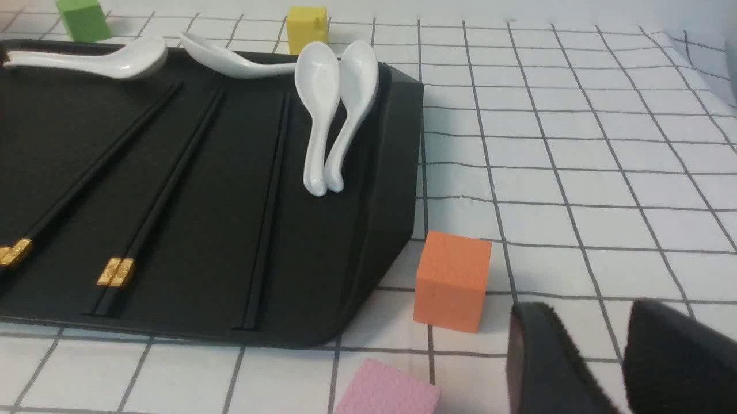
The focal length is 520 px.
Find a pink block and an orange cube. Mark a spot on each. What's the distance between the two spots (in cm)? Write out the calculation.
Pink block: pixel (386, 393), depth ≈ 23.5 cm
Orange cube: pixel (451, 281), depth ≈ 27.3 cm
Gap across the image ≈ 5.7 cm
Depth gap = 27.3 − 23.5 = 3.8 cm
Total distance = √(gap across the image² + depth gap²) = √(5.7² + 3.8²) = 6.9 cm
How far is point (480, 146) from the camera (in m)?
0.442
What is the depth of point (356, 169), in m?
0.398
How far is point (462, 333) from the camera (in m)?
0.294
